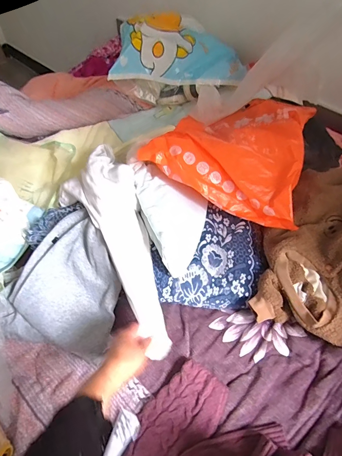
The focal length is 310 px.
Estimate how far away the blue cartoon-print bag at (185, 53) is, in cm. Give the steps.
Endpoints: (115, 62), (246, 73)
Physical size ≈ 38.7 cm
Apparent size = sqrt((246 - 115)^2 + (73 - 62)^2) = 131 px
Depth = focal length * physical size / apparent size = 310 * 38.7 / 131 = 91.6 cm
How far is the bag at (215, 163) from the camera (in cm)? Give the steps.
Endpoints: (137, 157), (304, 157)
Physical size ≈ 40.0 cm
Apparent size = 304 - 137 = 167 px
Depth = focal length * physical size / apparent size = 310 * 40.0 / 167 = 74.3 cm
